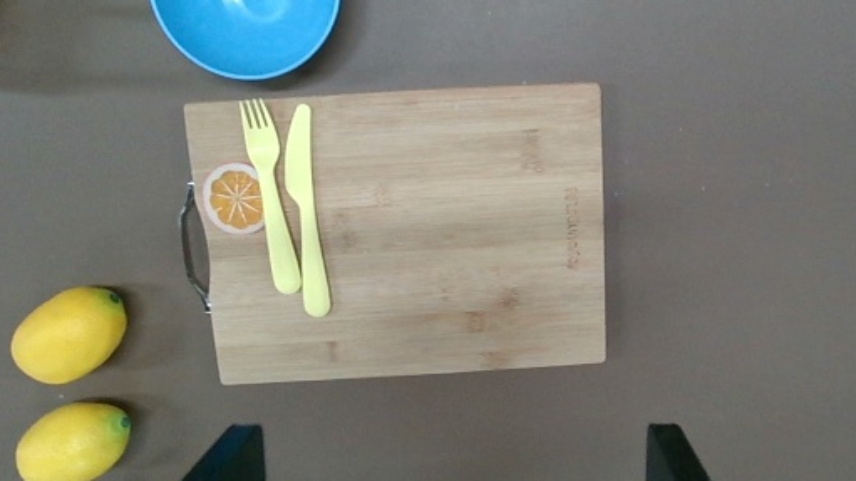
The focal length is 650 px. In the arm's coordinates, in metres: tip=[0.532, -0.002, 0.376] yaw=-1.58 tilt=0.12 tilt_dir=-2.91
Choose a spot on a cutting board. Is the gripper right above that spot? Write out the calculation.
Cutting board: pixel (461, 195)
Spot straight below the gripper: (472, 177)
Error right in the picture ≈ -0.009 m
Error up in the picture ≈ -0.014 m
Picture right, in the arm's axes = (cos(yaw), sin(yaw)) = (cos(-1.58), sin(-1.58)) = (-0.009, -1.000)
Picture up, in the arm's axes = (-sin(yaw), cos(yaw)) = (1.000, -0.009)
Move = error right × picture right + error up × picture up = -0.009 × (-0.009, -1.000) + (-0.014) × (1.000, -0.009) = (-0.014, 0.009) m
New position = tip + move = (0.532, -0.002) + (-0.014, 0.009) = (0.518, 0.007) m
Length of the move = √((-0.014)² + 0.009²) = 0.017 m
Lined up (within 0.02 m)? 0.017 < 0.02, so yes
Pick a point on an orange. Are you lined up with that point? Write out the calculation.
Orange: pixel (230, 190)
Spot straight below the gripper: (472, 177)
Error right in the picture ≈ -0.193 m
Error up in the picture ≈ -0.005 m
Picture right, in the arm's axes = (cos(yaw), sin(yaw)) = (cos(-1.58), sin(-1.58)) = (-0.009, -1.000)
Picture up, in the arm's axes = (-sin(yaw), cos(yaw)) = (1.000, -0.009)
Move = error right × picture right + error up × picture up = -0.193 × (-0.009, -1.000) + (-0.005) × (1.000, -0.009) = (-0.003, 0.193) m
New position = tip + move = (0.532, -0.002) + (-0.003, 0.193) = (0.529, 0.191) m
Length of the move = √((-0.003)² + 0.193²) = 0.193 m
Lined up (within 0.02 m)? 0.193 ≥ 0.02, so no
